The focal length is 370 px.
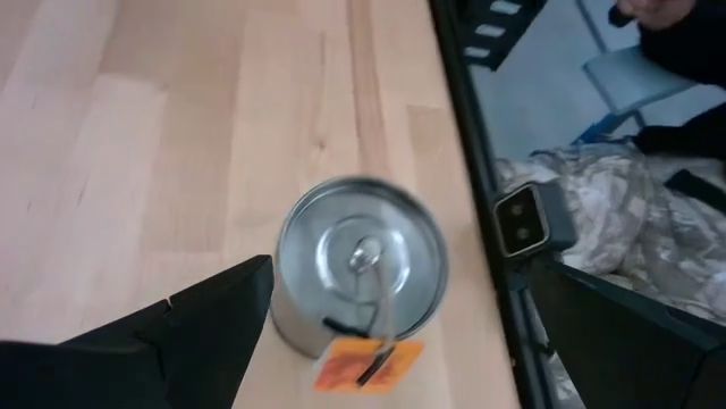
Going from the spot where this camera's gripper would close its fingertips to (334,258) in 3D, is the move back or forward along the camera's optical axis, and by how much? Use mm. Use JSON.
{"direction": "forward", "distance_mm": 44}

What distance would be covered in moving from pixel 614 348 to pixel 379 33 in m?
0.355

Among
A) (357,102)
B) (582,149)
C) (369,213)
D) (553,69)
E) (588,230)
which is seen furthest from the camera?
(553,69)

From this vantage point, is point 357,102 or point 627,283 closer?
point 357,102

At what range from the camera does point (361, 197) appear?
0.561 feet

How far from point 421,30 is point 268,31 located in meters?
0.161

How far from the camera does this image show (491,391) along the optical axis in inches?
9.34

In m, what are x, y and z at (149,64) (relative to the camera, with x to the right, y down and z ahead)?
(-0.165, -0.109, 0.276)

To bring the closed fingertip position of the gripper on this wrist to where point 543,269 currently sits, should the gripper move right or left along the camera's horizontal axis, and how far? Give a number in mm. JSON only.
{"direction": "right", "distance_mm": 38}

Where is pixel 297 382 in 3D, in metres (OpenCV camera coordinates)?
(-0.039, 0.099, 0.209)

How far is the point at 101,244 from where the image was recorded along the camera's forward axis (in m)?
0.213

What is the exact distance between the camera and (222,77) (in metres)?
0.289

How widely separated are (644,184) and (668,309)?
618mm

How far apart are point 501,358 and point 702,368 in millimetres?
210

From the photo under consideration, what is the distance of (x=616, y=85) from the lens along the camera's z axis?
1.829 feet

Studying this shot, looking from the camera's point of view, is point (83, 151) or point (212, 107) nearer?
point (83, 151)

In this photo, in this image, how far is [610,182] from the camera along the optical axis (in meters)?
0.555

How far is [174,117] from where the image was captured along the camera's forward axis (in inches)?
10.31

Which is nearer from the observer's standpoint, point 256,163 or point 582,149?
point 256,163

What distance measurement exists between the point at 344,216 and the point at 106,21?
0.888ft

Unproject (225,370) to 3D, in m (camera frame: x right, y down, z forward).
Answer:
(-0.031, 0.036, 0.080)

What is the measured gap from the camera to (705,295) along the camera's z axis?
0.488m

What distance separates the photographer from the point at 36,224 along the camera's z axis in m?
0.208

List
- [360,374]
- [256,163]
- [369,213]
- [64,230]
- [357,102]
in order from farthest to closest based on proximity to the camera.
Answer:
[357,102] > [256,163] > [64,230] > [369,213] > [360,374]

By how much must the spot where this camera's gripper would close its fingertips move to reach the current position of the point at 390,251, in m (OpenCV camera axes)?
(0.001, 0.000, 0.054)

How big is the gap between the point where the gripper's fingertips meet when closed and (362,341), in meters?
0.035

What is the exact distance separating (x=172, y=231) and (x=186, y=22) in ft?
0.619
